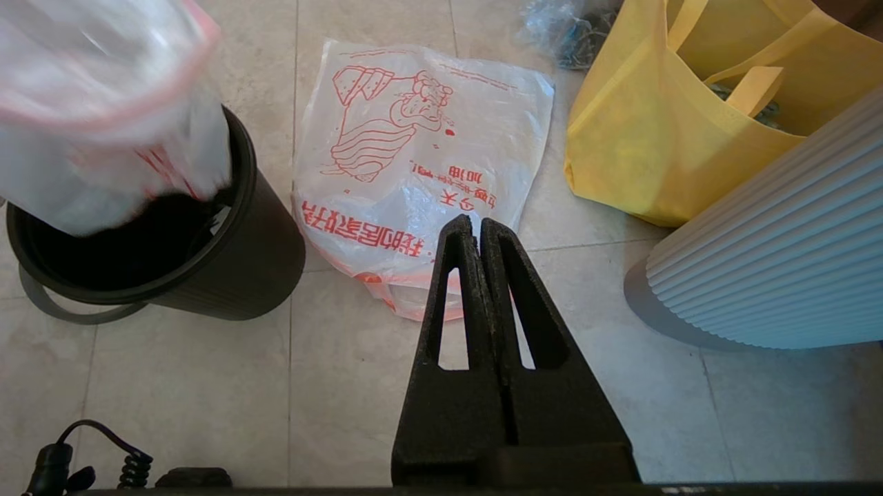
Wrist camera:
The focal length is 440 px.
the flat bag range from camera: 59.4 centimetres.
true width of the flat bag: 36.4 centimetres.
